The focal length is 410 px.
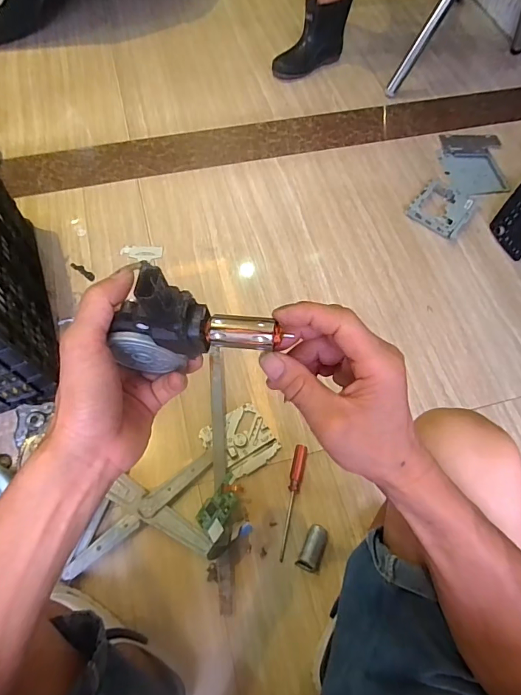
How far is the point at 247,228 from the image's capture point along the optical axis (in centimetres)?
101.2

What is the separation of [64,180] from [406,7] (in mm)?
1386

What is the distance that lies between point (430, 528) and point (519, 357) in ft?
2.454

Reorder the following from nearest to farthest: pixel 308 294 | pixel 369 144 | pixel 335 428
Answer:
pixel 335 428 < pixel 308 294 < pixel 369 144

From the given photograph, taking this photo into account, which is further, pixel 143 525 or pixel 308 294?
pixel 308 294

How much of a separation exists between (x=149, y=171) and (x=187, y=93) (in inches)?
12.44

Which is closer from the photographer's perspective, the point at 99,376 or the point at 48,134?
the point at 99,376

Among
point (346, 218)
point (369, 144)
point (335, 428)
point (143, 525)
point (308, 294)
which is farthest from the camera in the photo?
point (369, 144)

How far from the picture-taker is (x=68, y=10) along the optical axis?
56.46 inches

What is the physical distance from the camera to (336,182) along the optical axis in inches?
42.82

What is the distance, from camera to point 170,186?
1.060 metres

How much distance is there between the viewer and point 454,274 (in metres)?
0.963

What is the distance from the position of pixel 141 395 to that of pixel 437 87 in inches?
54.26

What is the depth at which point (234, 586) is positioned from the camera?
26.71 inches

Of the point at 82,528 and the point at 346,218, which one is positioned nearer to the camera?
the point at 82,528

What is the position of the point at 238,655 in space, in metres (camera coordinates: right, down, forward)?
(-0.034, 0.480, 0.643)

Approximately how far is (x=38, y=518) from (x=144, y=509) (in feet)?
1.626

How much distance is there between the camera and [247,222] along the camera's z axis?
1.022m

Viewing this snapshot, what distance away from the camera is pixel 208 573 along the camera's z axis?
679 millimetres

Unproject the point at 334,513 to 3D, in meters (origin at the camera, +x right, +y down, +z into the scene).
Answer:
(0.133, 0.297, 0.740)

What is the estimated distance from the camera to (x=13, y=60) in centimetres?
127.0

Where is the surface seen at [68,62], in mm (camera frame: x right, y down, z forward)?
(-588, -875, 1265)

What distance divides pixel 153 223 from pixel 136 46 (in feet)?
2.396
